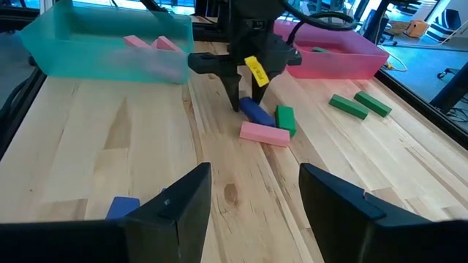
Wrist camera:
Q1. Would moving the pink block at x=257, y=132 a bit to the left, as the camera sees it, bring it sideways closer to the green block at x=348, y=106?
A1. No

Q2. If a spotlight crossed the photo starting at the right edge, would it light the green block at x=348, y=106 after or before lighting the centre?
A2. Before

